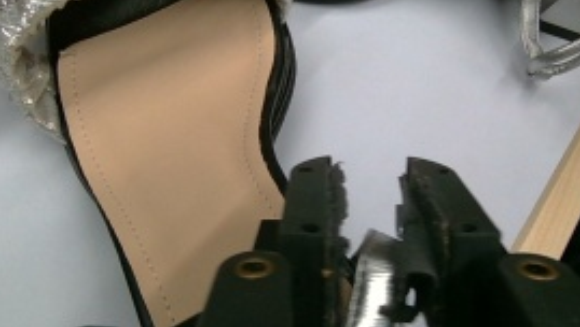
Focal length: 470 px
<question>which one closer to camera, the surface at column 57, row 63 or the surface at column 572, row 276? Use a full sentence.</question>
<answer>For the surface at column 57, row 63 versus the surface at column 572, row 276, closer to the camera is the surface at column 572, row 276.</answer>
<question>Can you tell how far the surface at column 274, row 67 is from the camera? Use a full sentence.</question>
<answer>Looking through the camera, the surface at column 274, row 67 is about 16 centimeters away.</answer>
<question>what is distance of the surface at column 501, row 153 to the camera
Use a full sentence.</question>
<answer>Seen from the camera, the surface at column 501, row 153 lies at a depth of 20 centimeters.</answer>
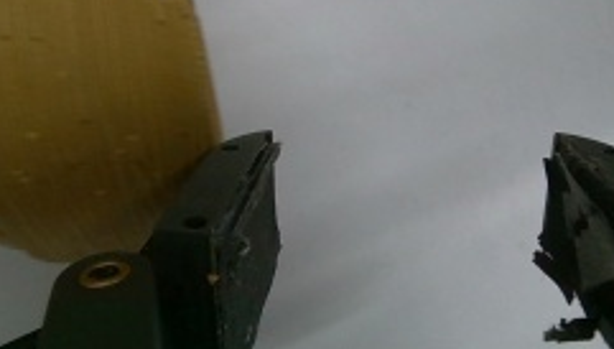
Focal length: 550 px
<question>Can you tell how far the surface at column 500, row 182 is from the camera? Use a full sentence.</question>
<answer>Looking through the camera, the surface at column 500, row 182 is about 17 centimeters away.</answer>
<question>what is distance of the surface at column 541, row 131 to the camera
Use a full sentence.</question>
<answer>Seen from the camera, the surface at column 541, row 131 lies at a depth of 18 centimeters.</answer>
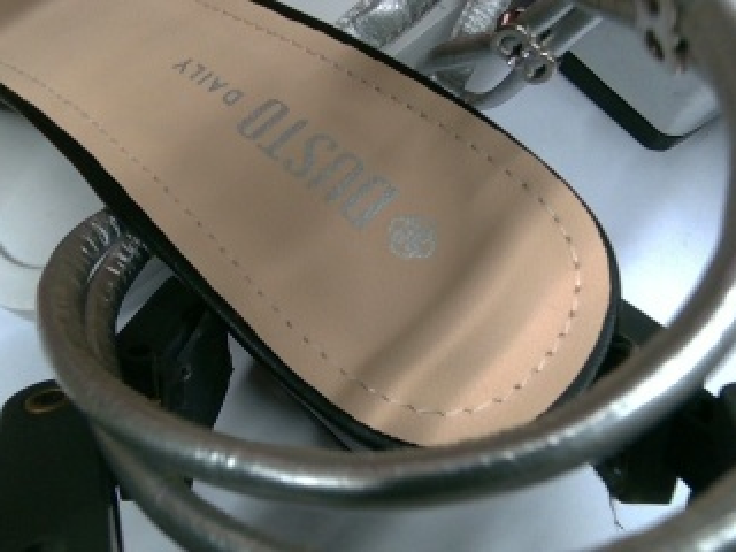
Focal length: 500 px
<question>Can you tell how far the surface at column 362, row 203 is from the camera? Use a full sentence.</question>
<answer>Looking through the camera, the surface at column 362, row 203 is about 7 centimeters away.</answer>
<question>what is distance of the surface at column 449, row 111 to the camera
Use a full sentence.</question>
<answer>Seen from the camera, the surface at column 449, row 111 lies at a depth of 8 centimeters.</answer>
